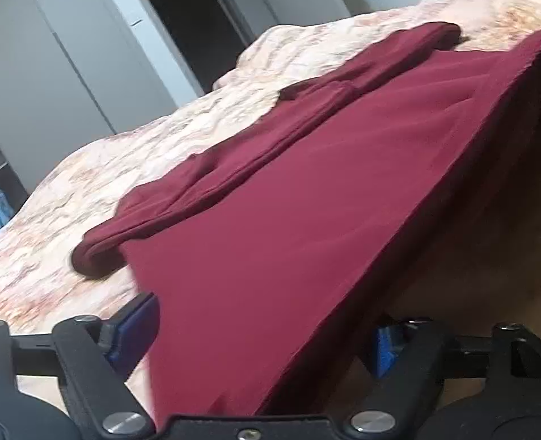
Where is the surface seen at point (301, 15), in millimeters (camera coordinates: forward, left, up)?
(2631, -226, 1376)

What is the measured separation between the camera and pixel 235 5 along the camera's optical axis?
4017 mm

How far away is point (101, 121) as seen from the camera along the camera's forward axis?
2.835 m

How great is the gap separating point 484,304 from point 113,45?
3080mm

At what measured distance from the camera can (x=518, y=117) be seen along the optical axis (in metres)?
0.158

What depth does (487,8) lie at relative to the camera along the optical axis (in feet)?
1.589

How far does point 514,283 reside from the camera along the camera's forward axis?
6.33 inches

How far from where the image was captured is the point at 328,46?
847 millimetres

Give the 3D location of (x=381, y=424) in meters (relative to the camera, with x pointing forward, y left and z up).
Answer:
(0.062, -0.018, -0.033)

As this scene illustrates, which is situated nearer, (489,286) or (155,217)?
(489,286)

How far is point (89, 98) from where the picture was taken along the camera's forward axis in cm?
276.3

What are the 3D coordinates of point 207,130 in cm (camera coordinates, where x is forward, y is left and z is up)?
(81.9, 12.3, 17.5)

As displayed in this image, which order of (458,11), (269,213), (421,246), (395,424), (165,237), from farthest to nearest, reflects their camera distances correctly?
(458,11) → (165,237) → (269,213) → (421,246) → (395,424)

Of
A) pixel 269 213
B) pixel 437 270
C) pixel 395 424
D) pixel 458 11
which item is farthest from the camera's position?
pixel 458 11

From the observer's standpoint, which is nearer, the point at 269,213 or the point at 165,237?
the point at 269,213

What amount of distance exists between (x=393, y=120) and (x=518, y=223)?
6.64 inches

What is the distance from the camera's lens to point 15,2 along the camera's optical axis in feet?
7.853

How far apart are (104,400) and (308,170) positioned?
27.9 cm

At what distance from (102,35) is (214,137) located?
251.0 centimetres

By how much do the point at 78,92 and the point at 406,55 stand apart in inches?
111.82

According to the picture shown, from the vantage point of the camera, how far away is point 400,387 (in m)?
0.074

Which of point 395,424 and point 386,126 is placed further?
point 386,126

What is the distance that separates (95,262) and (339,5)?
2.314 metres
